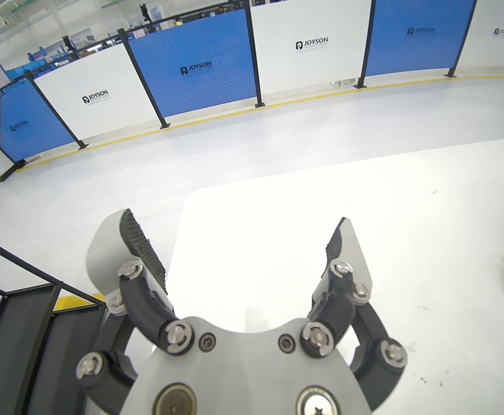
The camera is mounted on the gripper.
Turning the picture a quarter turn counterclockwise, is the white fence panels at [311, 43] then above or below the blue fence panels at [196, 70]?
above
From the camera's view, which side of the blue fence panels at [196, 70] should I push, right or left, to slide it away from the white fence panels at [311, 43]?
right
